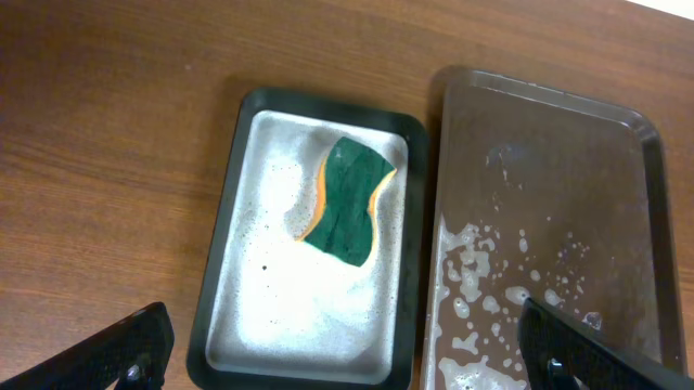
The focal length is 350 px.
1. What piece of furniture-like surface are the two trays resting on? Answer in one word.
Table
2. I'd like the distance from the camera to the surface at 453,165. Tell me briefly.
0.403 metres, roughly.
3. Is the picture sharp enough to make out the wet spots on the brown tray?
Yes, the picture is clear enough to see the wet spots on the brown tray.
4. Next: depth of the surface at 647,185 minus depth of the surface at 137,181. Tell me briefly.
That's about 0.097 metres.
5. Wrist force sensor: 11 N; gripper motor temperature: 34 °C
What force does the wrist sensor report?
11 N
6. When you look at this picture and think about how far things are from the camera, which would you say is nearer, the surface at 662,81 or the surface at 264,95? Tell me briefly.
The surface at 264,95.
7. How far into the scene is the sponge tray seen at 347,363, counting from the camera? Tell me briefly.
About 0.330 metres.
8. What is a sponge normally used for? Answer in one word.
Cleaning
